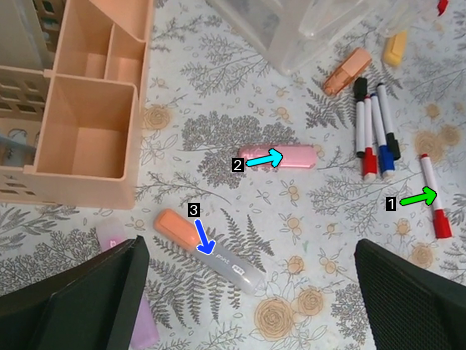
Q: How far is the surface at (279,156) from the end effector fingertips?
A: 0.247 m
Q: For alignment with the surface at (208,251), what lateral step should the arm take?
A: Left 0.042 m
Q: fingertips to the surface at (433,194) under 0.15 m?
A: No
